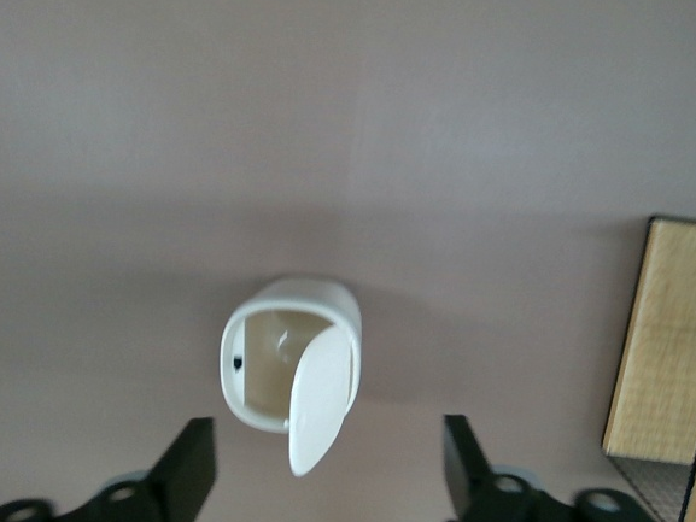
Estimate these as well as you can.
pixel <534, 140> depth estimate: 20 in
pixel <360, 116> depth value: 21 in
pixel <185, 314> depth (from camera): 23 in
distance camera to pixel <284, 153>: 21 in
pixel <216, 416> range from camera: 24 in
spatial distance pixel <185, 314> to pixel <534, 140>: 18 in
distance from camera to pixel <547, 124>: 20 in
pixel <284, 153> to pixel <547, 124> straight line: 12 in
